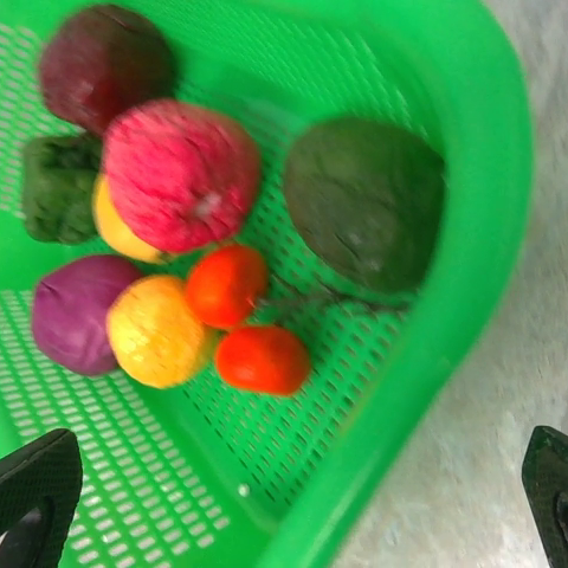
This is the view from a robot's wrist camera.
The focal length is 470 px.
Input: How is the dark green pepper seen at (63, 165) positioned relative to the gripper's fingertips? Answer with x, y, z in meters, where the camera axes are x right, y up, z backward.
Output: (-0.149, 0.112, -0.201)
